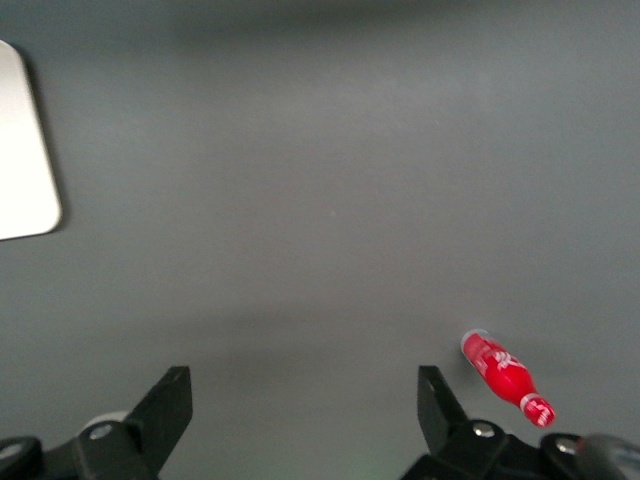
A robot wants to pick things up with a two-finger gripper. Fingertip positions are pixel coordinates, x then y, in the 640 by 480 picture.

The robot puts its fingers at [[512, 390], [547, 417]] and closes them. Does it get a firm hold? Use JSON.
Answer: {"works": true}

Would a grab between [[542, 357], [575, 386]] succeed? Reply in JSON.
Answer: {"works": false, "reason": "misses"}

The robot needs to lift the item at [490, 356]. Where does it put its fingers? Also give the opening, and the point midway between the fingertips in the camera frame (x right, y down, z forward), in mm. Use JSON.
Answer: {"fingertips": [[502, 413], [554, 384]], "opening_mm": 68, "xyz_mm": [234, 183, 439]}

